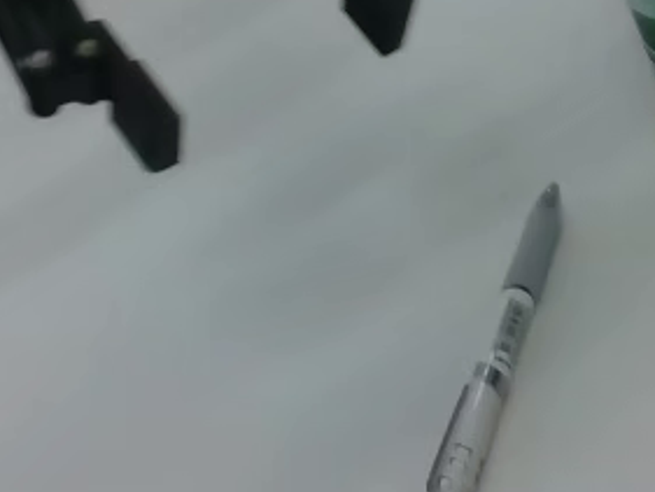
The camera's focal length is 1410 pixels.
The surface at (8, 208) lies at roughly 675 mm from the camera.
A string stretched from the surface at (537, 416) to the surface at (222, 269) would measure 175 mm.
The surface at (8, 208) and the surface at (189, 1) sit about 166 mm from each other.
